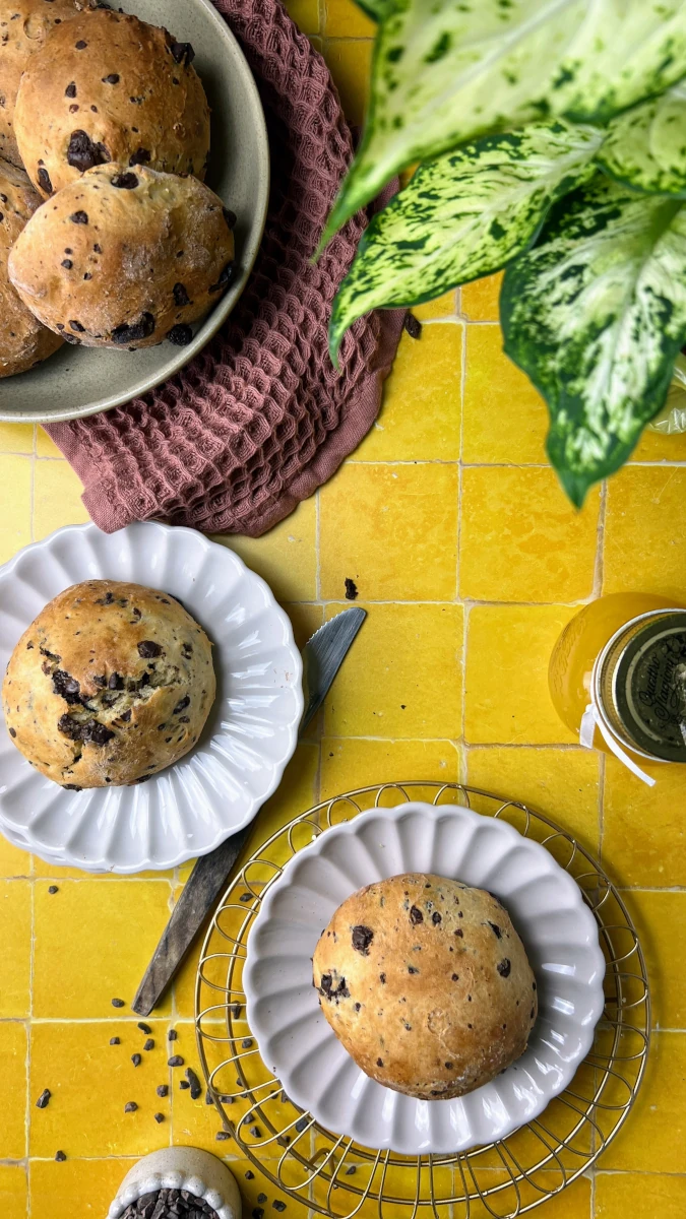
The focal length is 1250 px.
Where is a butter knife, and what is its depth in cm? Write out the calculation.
Pixel: (230, 848)
Edges: (138, 1013), (354, 611)
Size in pixels = sqrt((354 - 138)^2 + (1013 - 611)^2) = 456 px
Physical size: about 23.2 cm
Distance from the camera = focal length * physical size / size in pixels = 1250 * 23.2 / 456 = 63.6 cm
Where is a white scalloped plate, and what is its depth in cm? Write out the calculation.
Pixel: (445, 857)
Edges: (248, 1018), (597, 933)
Size in pixels = sqrt((597 - 248)^2 + (1018 - 933)^2) = 359 px
Physical size: about 17.5 cm
Distance from the camera = focal length * physical size / size in pixels = 1250 * 17.5 / 359 = 60.9 cm
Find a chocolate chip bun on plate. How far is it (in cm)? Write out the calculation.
Pixel: (125, 257)
Edges: (12, 279), (232, 236)
Size in pixels = sqrt((232 - 12)^2 + (279 - 236)^2) = 224 px
Physical size: about 9.5 cm
Distance from the camera = focal length * physical size / size in pixels = 1250 * 9.5 / 224 = 53.0 cm
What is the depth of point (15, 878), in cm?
66.2
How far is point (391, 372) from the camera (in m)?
0.63
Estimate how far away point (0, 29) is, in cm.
53.8
